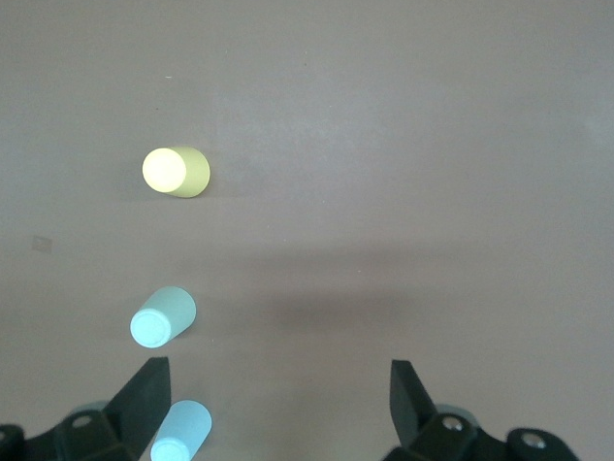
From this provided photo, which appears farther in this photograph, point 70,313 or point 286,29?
point 70,313

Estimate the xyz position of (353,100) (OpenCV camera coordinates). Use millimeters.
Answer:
(68, -190, 548)

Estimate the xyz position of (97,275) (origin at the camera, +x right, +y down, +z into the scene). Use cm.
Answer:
(-32.8, 7.0, 58.6)

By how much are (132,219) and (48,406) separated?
0.35m

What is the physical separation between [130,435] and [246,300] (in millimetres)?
473

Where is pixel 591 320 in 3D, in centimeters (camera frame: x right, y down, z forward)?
(44.7, 14.2, 58.1)

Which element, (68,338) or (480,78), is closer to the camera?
(480,78)

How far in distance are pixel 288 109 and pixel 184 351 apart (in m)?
0.41

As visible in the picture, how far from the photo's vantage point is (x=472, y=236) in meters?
0.57

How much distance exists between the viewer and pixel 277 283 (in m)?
0.58

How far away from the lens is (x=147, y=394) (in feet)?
0.42

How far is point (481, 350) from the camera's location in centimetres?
58.9

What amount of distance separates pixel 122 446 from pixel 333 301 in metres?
0.50

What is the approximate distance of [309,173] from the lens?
562mm

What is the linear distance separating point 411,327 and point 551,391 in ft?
0.83

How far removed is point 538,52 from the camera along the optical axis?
0.54 m

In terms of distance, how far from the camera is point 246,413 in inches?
23.99

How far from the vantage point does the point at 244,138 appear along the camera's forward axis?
55.8 cm

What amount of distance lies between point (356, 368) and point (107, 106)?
0.55 m

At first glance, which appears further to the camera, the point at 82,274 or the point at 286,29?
the point at 82,274

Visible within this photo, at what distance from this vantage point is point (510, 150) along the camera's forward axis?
55.3 centimetres
